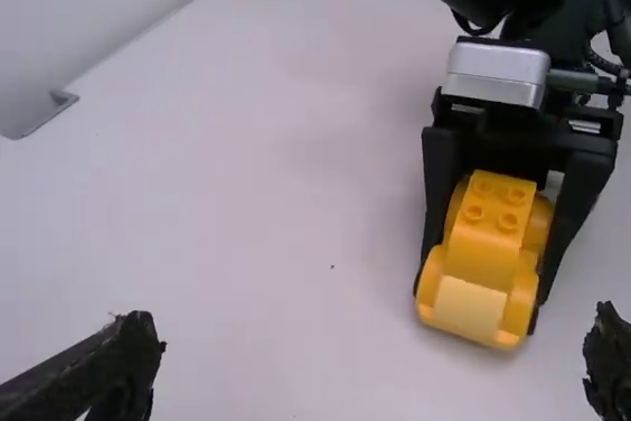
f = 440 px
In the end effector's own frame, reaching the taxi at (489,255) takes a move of 0.06m to the right, 0.05m down and 0.10m forward.
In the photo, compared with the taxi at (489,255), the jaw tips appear lower.
